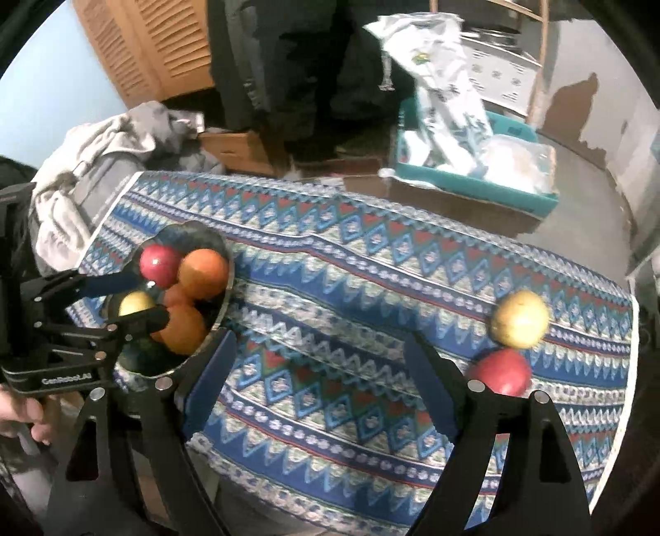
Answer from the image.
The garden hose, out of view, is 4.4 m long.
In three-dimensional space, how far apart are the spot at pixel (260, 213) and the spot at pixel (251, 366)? 227 mm.
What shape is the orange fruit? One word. Round
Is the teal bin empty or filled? The teal bin is filled with plastic bags and other items.
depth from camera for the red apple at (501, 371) 182 mm.
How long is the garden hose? 4.4 m
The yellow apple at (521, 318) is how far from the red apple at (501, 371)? 59 mm.
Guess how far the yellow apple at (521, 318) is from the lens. 197 mm.
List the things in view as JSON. ["bowl", "fruits", "patterned tablecloth", "table", "teal bin", "plastic bags", "clothes", "wooden louvered door", "black gripper", "hand"]
